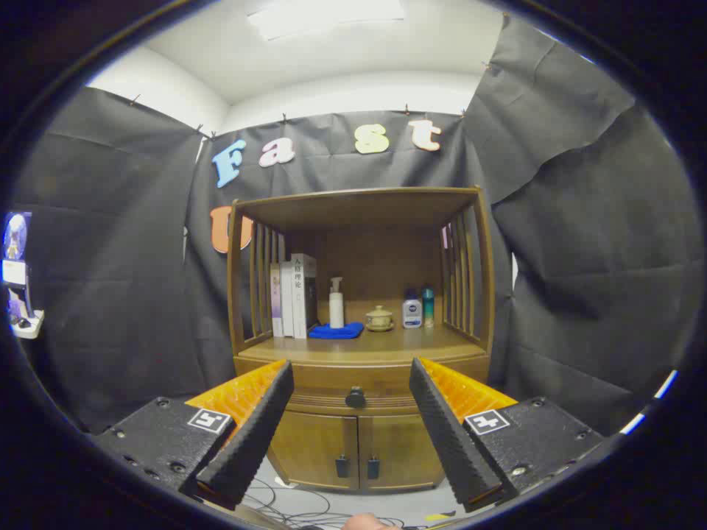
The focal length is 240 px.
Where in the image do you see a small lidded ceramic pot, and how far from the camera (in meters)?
(379,318), 0.691 meters

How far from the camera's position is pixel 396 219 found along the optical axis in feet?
2.206

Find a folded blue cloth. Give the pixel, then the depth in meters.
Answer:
[336,331], 0.634 meters

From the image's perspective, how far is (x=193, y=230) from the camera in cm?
109.3

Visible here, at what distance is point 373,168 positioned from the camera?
125.3cm

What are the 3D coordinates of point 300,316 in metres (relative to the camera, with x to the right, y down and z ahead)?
(-0.147, 0.166, 0.638)

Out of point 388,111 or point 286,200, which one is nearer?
point 286,200

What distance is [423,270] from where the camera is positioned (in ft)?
2.538

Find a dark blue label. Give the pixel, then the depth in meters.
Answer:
[412,310], 0.723 meters

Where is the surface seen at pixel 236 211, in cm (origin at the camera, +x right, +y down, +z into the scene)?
(-27.5, -14.4, 49.4)

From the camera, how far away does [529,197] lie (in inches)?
30.81

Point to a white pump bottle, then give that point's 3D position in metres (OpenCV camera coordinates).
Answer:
(336,302), at (-0.052, 0.137, 0.739)

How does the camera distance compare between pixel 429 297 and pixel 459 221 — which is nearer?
pixel 459 221

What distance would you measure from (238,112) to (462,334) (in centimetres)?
249.1

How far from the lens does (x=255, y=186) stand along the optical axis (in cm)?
124.2

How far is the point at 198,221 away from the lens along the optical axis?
110.4cm

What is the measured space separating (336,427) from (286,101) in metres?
2.380

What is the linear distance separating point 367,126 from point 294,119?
0.553 meters

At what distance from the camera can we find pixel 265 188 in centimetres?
124.5

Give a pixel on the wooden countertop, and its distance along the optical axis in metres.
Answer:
(361, 347), 0.532 metres

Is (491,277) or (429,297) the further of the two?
(429,297)

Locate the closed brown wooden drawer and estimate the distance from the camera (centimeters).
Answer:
(361,384), 40.2 centimeters

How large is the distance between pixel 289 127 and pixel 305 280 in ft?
4.569
